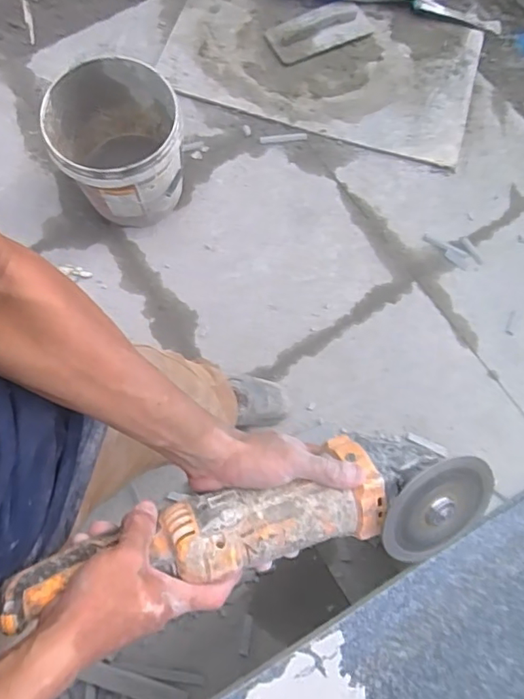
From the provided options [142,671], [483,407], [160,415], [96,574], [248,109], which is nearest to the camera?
[96,574]

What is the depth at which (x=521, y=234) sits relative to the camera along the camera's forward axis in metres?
1.349

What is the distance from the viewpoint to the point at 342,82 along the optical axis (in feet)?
4.615

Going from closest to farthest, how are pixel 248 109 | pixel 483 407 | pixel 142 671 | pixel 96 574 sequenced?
pixel 96 574
pixel 142 671
pixel 483 407
pixel 248 109

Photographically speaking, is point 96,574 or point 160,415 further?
point 160,415

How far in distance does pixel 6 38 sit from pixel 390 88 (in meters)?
1.137

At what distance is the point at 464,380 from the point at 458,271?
27.8 centimetres

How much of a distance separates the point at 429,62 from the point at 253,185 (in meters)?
0.600

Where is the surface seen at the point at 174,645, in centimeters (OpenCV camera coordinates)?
(-18.2, 60.0, 112.3)

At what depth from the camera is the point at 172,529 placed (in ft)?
1.347

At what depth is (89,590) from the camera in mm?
363

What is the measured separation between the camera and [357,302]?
1.316 m

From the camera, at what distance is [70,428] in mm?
441

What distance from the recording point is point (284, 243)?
4.386 feet

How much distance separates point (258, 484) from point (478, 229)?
1.162 m

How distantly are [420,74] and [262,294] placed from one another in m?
0.763

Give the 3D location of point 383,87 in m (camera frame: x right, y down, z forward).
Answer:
(0.330, -0.717, 1.387)

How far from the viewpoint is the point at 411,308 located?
4.296ft

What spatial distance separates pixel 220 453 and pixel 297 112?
1.214 meters

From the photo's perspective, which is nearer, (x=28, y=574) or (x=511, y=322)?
(x=28, y=574)

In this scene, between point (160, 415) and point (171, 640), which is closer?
point (160, 415)

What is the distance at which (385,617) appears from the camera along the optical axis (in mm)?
463

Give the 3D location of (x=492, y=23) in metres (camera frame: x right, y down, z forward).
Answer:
(0.666, -0.943, 1.470)
